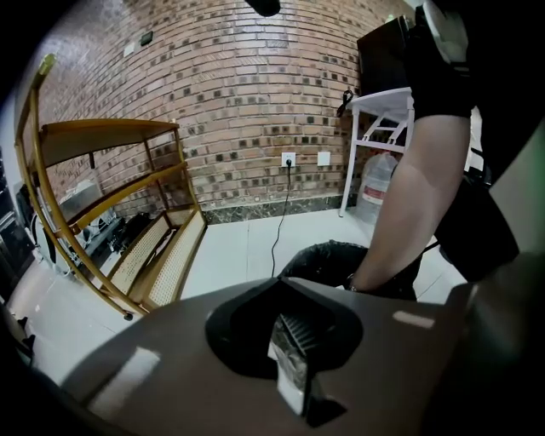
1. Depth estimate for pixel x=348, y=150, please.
31 inches
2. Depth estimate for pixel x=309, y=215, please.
36 inches
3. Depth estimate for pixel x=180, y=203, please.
31 inches
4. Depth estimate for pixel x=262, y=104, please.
23 inches
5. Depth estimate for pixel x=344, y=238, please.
28 inches
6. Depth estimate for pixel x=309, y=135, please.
28 inches
